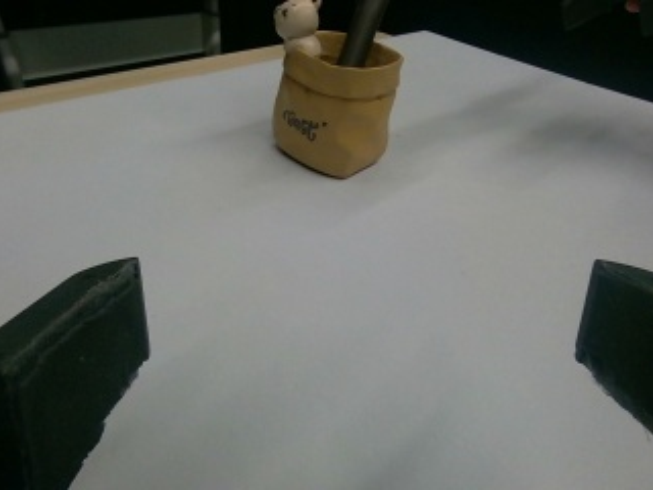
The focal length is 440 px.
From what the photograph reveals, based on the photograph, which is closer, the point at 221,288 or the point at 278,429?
the point at 278,429

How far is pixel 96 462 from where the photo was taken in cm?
14.7

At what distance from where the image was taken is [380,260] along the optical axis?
0.246 m

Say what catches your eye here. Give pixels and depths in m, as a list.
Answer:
- small tan bag-shaped holder (335,105): 0.275 m

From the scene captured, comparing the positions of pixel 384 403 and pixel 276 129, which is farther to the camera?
pixel 276 129

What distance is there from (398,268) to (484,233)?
0.072 meters

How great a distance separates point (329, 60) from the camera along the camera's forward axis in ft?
1.050

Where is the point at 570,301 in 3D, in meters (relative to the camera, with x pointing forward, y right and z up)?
(0.239, 0.132, -0.030)

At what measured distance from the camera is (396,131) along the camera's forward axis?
383mm

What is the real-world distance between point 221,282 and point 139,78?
34.1 centimetres

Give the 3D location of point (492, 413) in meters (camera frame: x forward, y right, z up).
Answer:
(0.180, 0.068, -0.068)

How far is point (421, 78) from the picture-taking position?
0.500m

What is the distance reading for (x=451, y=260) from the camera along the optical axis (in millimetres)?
253

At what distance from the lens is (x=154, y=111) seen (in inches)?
14.21

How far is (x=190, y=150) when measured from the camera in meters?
0.318

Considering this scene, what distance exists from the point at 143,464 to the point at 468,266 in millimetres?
186

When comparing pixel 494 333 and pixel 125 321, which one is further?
pixel 494 333
